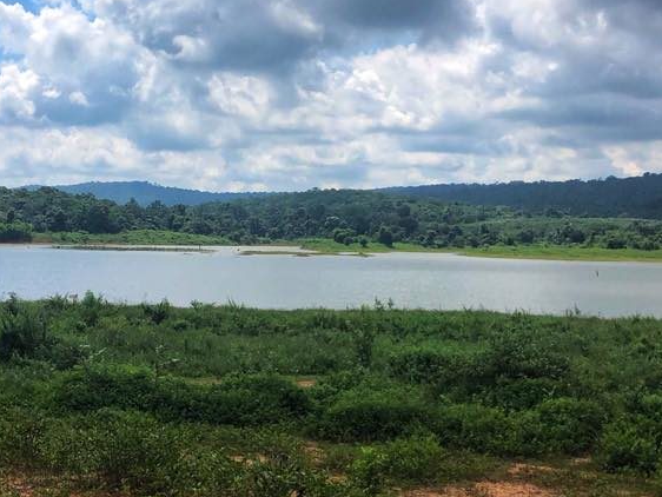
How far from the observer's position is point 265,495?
8093mm

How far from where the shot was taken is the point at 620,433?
458 inches

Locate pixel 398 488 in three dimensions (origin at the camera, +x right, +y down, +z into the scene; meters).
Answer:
(0.72, 2.66, 9.33)

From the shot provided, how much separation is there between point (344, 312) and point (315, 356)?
29.2ft

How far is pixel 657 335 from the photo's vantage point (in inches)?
967

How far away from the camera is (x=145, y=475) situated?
8.27 m

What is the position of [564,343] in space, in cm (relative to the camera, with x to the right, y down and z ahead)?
(573, 237, 2149)

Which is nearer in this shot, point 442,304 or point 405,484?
point 405,484

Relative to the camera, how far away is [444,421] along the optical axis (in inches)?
477

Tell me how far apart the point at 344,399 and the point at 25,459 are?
16.7 feet

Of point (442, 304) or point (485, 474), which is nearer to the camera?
point (485, 474)

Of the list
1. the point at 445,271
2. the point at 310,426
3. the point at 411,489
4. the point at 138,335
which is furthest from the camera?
the point at 445,271

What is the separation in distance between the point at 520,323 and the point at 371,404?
46.8ft

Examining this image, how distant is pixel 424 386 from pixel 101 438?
24.5ft

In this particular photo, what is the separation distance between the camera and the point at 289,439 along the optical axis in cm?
1100

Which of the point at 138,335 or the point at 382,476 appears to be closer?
the point at 382,476

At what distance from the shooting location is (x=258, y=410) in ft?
41.0

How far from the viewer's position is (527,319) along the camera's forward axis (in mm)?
26933

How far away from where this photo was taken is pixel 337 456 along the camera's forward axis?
413 inches

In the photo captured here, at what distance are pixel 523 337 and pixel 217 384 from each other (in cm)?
855

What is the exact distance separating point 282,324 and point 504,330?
6.19 meters

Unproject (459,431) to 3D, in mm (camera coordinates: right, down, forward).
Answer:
(1778, 2593, 12000)

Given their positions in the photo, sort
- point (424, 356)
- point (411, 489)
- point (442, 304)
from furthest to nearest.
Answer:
1. point (442, 304)
2. point (424, 356)
3. point (411, 489)
